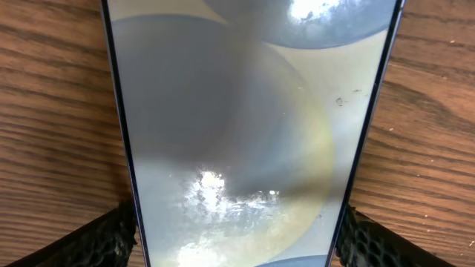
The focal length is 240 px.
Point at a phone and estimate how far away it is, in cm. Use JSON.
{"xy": [248, 76], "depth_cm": 6.5}
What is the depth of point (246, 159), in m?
0.076
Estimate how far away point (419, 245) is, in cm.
10.8
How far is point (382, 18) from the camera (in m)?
0.060
